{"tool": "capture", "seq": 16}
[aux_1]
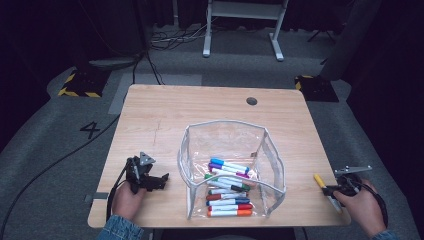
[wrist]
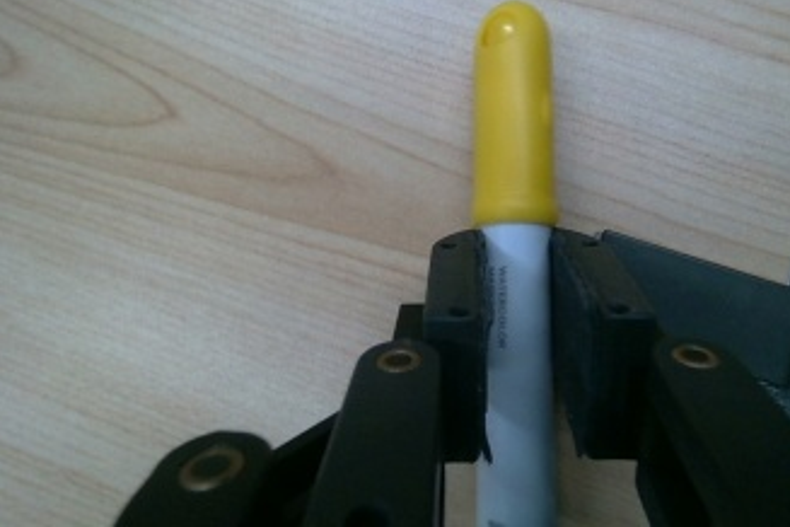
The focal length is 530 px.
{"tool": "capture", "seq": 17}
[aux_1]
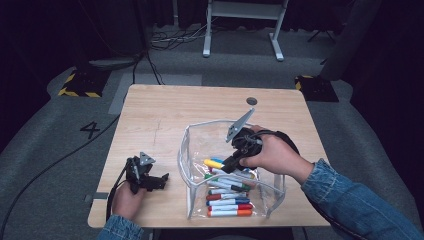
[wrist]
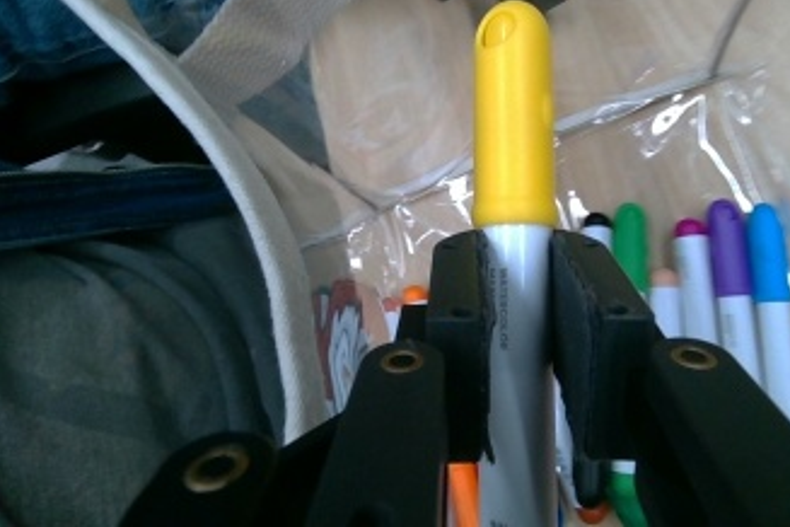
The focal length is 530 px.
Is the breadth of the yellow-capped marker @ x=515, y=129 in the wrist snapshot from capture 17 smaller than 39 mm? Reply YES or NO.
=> YES
